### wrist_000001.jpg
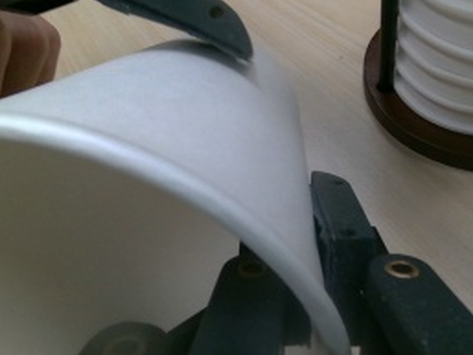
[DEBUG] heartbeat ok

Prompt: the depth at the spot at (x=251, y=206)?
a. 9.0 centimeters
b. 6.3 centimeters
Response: b

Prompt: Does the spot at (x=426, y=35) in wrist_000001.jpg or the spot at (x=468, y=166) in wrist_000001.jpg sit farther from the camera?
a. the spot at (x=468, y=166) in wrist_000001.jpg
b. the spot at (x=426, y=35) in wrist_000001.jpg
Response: a

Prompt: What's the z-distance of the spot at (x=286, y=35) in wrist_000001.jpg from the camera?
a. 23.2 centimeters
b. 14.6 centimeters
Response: a

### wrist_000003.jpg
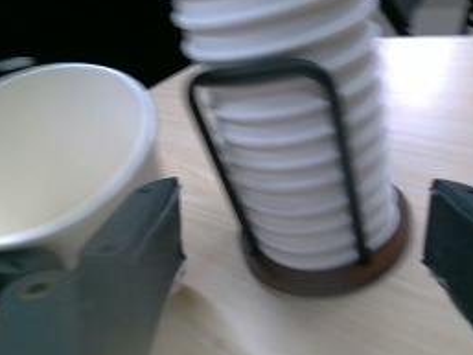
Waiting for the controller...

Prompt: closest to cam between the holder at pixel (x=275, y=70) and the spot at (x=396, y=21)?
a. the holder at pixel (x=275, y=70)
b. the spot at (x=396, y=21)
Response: a

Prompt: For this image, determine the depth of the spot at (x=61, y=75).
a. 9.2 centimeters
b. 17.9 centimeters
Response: b

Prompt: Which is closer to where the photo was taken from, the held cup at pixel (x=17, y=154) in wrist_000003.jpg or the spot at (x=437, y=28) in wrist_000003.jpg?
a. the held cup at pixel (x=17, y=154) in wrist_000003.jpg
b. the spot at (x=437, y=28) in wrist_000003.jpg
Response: a

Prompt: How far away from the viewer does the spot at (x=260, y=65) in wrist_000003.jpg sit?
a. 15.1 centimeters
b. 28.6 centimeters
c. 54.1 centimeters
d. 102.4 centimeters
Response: a

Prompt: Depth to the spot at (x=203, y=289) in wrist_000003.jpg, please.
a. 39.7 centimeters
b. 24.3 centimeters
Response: b

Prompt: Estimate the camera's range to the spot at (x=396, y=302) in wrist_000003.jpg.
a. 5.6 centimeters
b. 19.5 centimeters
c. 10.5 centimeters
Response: b

